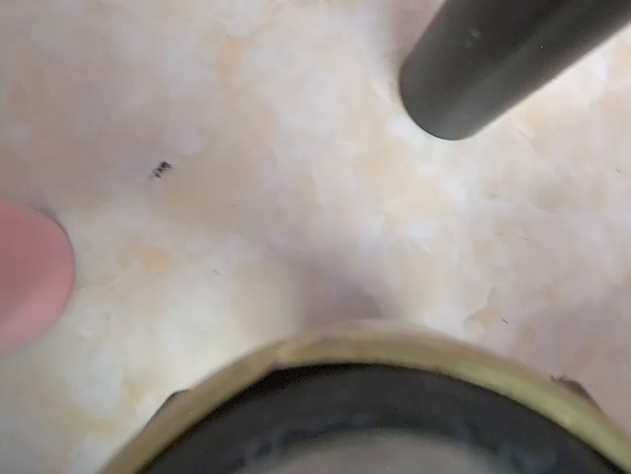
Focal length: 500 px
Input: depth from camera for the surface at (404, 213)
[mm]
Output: 292 millimetres
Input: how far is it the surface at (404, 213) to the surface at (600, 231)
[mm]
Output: 132 millimetres
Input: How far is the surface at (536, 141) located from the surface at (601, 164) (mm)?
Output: 49 millimetres
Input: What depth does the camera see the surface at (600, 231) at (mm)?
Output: 309 millimetres
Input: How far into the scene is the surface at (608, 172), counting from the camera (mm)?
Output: 314 millimetres
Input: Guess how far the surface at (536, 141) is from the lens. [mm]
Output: 309 millimetres
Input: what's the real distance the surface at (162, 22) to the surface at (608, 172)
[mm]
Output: 296 millimetres
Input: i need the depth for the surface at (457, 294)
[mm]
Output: 293 millimetres
